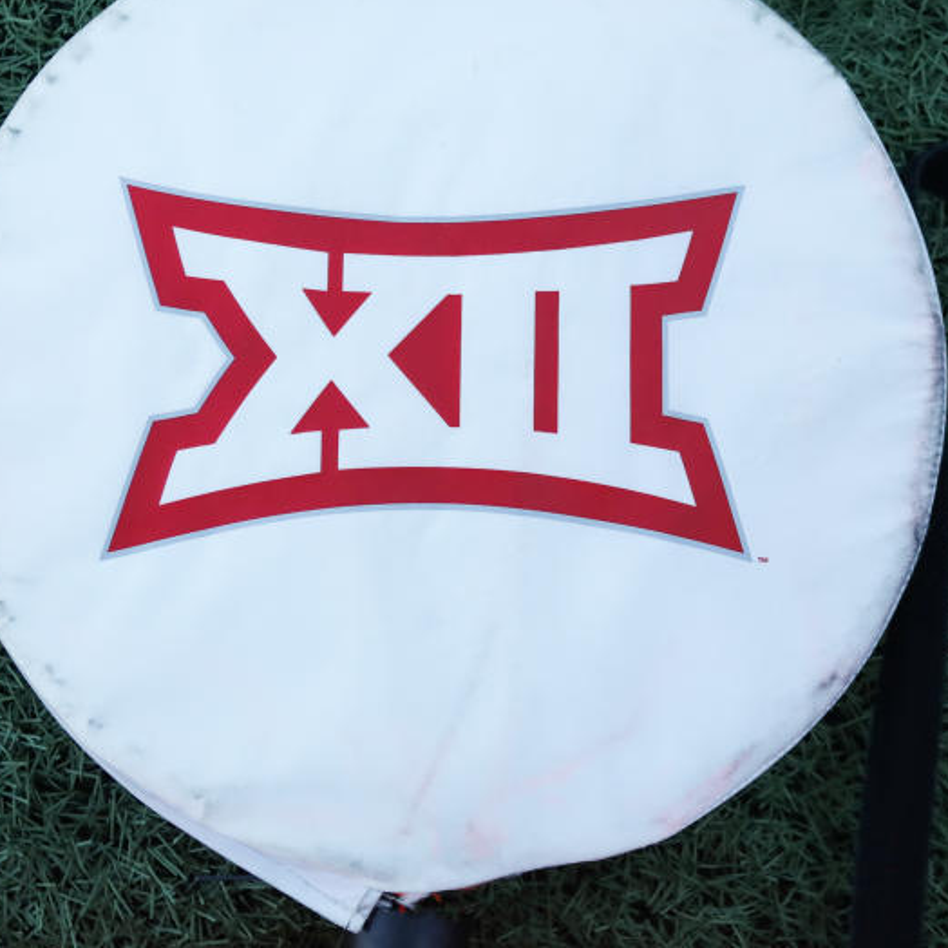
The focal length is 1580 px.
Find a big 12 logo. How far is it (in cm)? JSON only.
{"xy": [431, 364], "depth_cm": 65.1}
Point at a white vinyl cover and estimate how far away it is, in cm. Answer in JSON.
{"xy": [502, 389], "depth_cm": 64.8}
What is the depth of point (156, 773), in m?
0.65
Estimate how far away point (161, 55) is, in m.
0.69
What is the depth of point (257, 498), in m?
0.65
